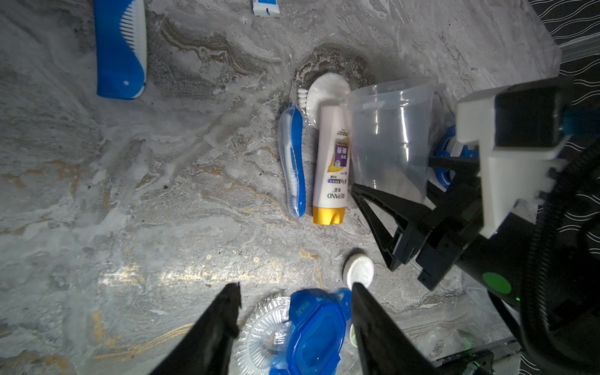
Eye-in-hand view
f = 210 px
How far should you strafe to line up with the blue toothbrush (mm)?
Left by 1 millimeter

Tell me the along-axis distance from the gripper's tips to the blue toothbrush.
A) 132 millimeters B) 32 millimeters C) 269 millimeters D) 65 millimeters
A) 132 millimeters

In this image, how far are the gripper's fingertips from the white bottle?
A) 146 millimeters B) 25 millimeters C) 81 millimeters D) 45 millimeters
A) 146 millimeters

